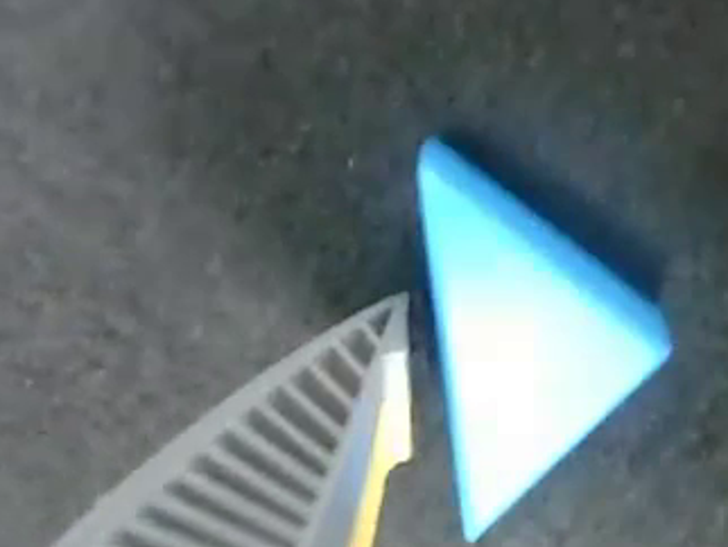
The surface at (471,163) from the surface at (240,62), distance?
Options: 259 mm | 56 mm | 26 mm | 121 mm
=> 26 mm
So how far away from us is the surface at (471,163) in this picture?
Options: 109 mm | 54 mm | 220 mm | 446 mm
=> 109 mm
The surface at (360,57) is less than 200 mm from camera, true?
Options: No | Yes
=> Yes
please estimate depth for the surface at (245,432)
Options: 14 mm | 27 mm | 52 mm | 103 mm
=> 103 mm
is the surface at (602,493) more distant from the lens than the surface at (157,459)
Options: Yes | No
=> Yes
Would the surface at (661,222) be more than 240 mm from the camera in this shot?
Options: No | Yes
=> No
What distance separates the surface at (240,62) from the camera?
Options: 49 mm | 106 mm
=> 106 mm
